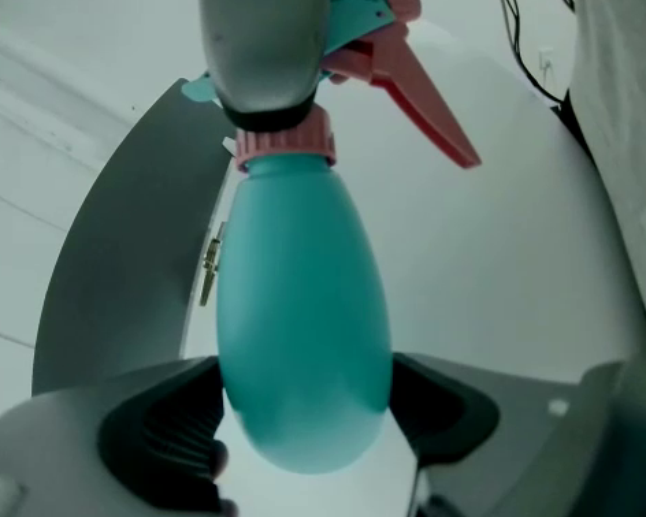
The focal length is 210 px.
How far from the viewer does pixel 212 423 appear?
2.42 inches

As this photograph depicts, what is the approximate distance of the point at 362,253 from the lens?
62 mm

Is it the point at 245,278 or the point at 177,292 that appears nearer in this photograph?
the point at 245,278

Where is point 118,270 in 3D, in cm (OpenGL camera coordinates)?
(-32.6, -2.1, -23.9)

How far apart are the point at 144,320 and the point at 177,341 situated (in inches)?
3.01

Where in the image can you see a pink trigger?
(427, 116)

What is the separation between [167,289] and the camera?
0.318m

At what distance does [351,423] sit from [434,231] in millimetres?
181

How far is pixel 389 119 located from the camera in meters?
0.272

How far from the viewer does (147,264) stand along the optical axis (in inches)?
11.30

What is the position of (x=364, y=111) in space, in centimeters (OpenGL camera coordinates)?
(7.6, 24.8, -30.5)

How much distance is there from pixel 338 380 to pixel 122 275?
37.9 centimetres

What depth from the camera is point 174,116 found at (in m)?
0.340

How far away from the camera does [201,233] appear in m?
0.403

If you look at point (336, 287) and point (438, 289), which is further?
point (438, 289)

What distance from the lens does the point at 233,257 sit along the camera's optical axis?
5.9 cm

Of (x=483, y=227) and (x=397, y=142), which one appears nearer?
(x=483, y=227)

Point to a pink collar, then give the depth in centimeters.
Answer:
(285, 149), 5.7 centimeters

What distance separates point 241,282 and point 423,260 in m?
0.173
